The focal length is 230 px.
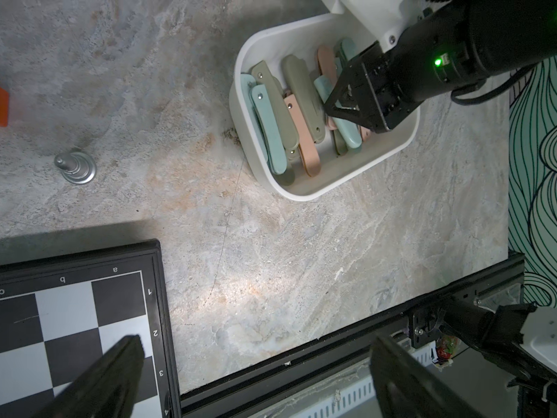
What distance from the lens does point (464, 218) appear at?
0.52 metres

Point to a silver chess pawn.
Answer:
[75,170]

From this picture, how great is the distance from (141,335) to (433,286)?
50.5cm

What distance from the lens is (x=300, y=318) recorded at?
339mm

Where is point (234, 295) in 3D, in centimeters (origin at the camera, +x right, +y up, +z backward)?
(-5.7, -10.3, -29.1)

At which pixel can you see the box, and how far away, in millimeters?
(321,188), 264 millimeters

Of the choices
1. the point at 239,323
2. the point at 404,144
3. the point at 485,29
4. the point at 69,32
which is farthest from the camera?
the point at 404,144

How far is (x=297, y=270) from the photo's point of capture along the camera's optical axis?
33.3 cm

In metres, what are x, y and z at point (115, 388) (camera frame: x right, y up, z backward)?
(-0.054, -0.056, -0.071)

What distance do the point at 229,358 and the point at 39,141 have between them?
0.30 meters

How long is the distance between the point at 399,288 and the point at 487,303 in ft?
0.89

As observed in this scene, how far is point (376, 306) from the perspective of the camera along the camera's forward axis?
0.41m

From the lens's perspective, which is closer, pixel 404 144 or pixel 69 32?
pixel 69 32

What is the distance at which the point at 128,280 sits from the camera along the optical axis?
0.653 ft

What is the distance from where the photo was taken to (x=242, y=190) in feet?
0.95

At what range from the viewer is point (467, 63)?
186 mm

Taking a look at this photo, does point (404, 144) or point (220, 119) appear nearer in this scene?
point (220, 119)

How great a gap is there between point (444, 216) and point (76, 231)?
1.907ft

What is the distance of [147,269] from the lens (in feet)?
0.68
